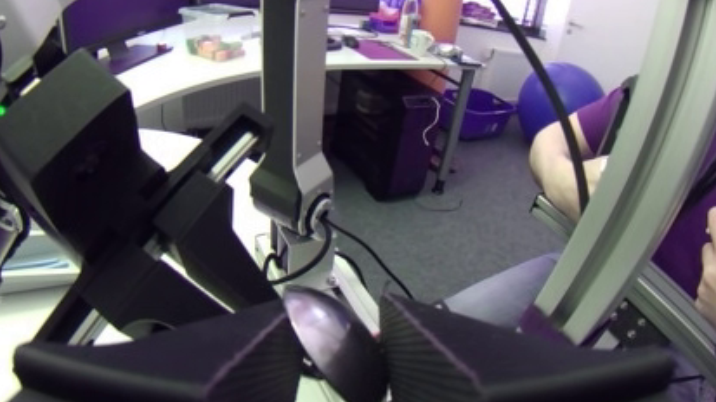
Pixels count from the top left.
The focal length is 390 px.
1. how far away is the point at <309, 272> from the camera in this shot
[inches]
17.3 inches.
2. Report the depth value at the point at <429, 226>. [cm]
184.5 centimetres.
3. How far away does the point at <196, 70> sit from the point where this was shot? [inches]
46.6 inches.
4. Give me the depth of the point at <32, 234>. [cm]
41.0 centimetres.
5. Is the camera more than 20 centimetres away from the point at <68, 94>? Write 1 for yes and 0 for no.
0
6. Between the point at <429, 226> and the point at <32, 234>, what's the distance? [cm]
164.1 centimetres.
